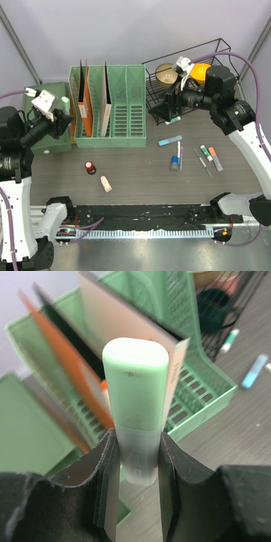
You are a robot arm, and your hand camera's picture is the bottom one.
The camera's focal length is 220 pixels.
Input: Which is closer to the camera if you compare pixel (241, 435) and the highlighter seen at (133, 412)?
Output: the highlighter seen at (133, 412)
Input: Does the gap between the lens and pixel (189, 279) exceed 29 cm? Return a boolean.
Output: true
